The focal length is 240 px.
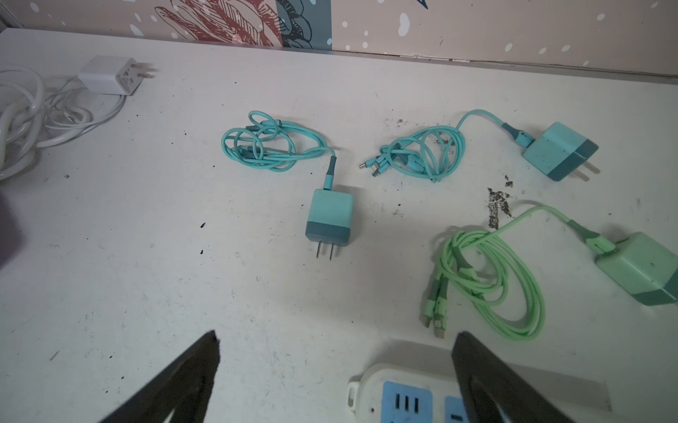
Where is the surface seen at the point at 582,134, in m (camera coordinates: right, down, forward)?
(0.304, -0.086, 0.292)

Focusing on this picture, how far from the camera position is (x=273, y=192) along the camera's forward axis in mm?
269

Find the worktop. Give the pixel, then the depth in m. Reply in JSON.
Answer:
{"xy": [165, 293], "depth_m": 0.224}

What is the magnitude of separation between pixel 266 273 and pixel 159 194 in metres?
0.16

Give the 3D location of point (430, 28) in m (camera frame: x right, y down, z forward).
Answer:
(0.143, -0.259, 0.363)

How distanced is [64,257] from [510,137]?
0.51m

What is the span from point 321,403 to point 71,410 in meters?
0.20

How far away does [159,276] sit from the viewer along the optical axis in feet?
0.76

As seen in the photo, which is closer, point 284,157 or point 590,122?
point 284,157

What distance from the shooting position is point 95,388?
0.19 metres

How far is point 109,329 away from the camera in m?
0.21

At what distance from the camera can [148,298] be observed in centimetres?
22.3

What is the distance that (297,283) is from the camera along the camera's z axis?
0.741 feet

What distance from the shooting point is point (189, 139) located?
30.6cm

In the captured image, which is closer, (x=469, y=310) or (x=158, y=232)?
(x=469, y=310)

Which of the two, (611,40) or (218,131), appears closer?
(218,131)

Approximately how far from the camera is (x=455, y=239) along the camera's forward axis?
225mm

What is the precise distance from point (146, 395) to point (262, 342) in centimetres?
15.4
